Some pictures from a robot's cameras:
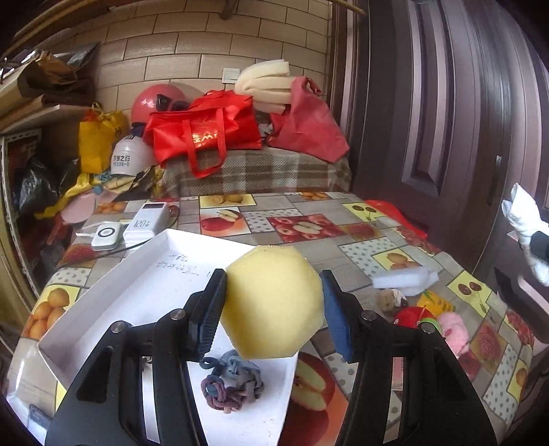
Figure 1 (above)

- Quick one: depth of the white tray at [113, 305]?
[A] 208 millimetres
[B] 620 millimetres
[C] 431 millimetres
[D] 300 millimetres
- A
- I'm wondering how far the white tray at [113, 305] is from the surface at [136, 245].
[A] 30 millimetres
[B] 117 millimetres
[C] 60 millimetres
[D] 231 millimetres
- B
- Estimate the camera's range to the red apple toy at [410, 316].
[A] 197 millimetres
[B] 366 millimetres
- A
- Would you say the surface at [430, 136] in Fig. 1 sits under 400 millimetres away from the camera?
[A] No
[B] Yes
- A
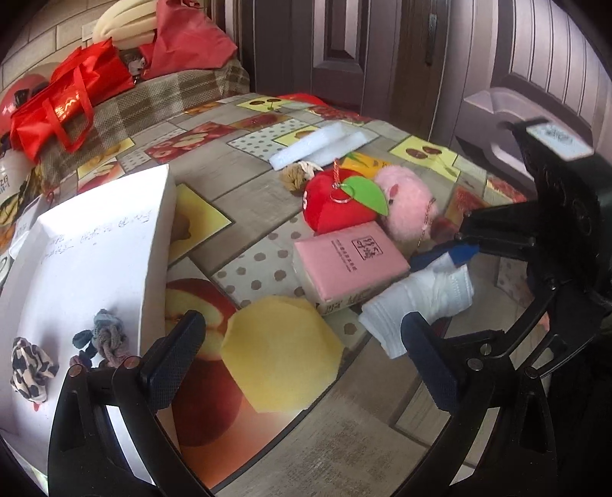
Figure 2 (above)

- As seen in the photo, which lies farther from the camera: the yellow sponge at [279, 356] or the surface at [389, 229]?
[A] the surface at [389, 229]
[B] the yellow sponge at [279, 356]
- A
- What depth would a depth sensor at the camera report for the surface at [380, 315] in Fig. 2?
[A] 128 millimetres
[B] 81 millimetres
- A
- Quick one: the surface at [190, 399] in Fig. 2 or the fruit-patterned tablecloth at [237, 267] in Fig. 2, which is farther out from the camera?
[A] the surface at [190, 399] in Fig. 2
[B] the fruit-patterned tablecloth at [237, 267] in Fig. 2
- B
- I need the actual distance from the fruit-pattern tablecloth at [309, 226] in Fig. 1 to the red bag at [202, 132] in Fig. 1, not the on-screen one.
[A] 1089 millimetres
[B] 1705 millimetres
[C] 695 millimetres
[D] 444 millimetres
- D
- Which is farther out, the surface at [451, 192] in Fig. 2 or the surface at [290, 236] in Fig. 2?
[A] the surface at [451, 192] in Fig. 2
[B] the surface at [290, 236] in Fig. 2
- A
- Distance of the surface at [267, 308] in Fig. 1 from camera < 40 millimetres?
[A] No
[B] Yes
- A
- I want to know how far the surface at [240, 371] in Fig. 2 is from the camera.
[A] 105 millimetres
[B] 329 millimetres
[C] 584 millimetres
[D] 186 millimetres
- A
